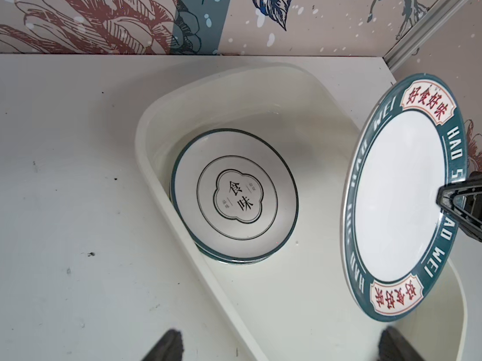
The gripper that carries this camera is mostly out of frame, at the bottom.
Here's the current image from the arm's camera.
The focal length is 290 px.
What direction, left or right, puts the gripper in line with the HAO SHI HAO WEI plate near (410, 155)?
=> Right.
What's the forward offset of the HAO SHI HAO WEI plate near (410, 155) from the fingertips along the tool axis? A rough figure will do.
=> Roughly 6 inches.
